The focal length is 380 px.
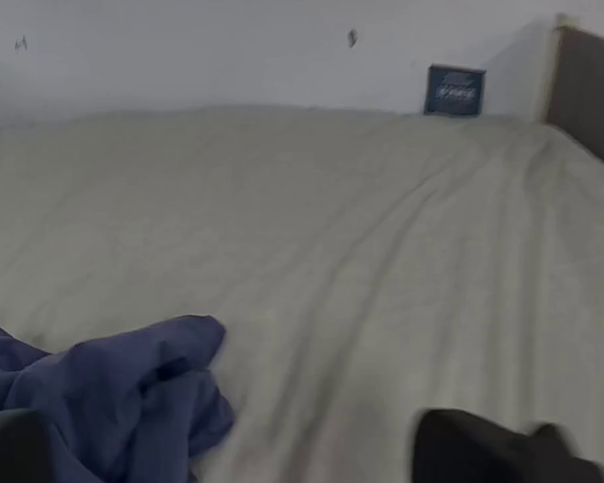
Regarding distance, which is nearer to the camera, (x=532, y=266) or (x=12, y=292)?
(x=12, y=292)

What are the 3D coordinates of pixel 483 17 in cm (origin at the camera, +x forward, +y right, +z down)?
(87.5, 53.2, -61.0)

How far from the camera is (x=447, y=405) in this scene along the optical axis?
0.31 meters

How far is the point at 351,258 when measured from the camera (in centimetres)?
46.2

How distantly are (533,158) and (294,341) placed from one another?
66.2 centimetres

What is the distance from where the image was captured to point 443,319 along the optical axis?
0.39 m

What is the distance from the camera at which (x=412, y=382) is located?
0.33 m

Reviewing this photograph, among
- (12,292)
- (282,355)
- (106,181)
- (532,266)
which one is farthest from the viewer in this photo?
(106,181)

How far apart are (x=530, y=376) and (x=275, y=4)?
3.142 feet

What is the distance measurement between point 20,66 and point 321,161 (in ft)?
3.31

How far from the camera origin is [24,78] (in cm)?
89.6

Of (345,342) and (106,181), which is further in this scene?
(106,181)

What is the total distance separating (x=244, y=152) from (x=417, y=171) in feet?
1.05

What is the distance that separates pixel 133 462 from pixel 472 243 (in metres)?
0.47

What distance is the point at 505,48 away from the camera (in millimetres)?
922

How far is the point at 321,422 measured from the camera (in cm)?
30.1

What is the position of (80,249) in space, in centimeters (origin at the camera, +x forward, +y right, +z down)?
(45.6, -30.2, 1.0)

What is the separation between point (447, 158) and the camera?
27.54 inches

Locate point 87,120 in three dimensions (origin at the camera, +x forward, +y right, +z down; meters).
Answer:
(0.894, -0.581, -0.343)

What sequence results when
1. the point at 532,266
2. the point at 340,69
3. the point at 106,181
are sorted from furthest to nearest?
the point at 340,69 > the point at 106,181 > the point at 532,266

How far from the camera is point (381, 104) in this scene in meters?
1.03

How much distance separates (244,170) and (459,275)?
0.39 metres

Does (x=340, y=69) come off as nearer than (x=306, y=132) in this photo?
No
